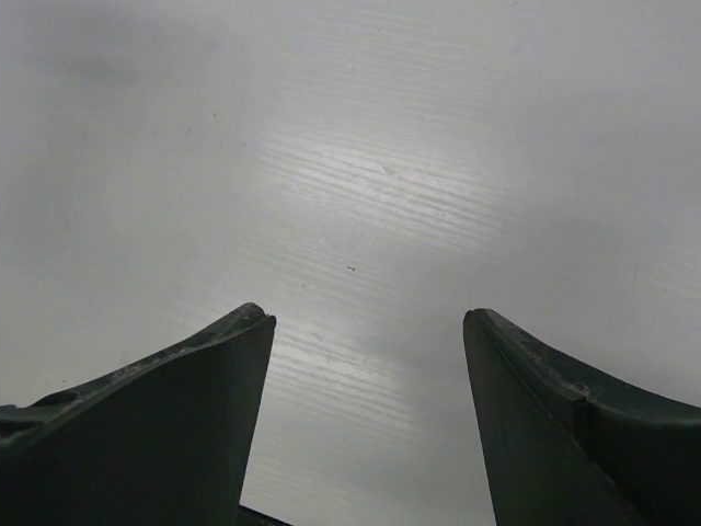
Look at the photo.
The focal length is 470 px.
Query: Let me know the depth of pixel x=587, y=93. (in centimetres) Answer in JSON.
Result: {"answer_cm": 23.3}
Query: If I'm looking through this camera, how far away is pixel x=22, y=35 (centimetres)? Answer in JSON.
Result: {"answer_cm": 30.2}
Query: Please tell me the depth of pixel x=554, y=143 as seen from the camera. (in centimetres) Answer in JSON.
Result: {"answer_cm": 23.5}
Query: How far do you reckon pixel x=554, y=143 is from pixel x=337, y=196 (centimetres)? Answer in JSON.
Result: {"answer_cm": 11.6}
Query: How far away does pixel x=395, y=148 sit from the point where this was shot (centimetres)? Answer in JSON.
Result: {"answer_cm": 25.0}
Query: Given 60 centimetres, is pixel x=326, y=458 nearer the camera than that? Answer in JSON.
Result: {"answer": true}
